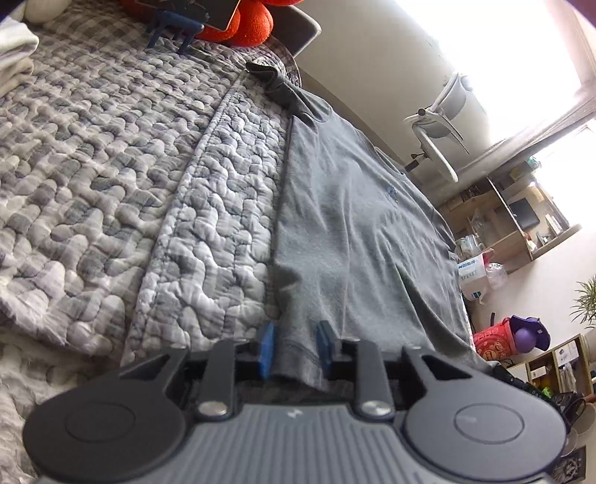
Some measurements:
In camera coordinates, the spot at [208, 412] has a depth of 58 mm.
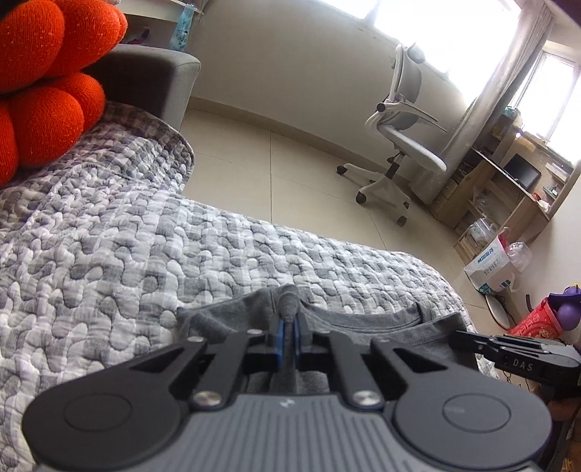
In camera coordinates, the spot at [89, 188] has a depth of 249 mm.
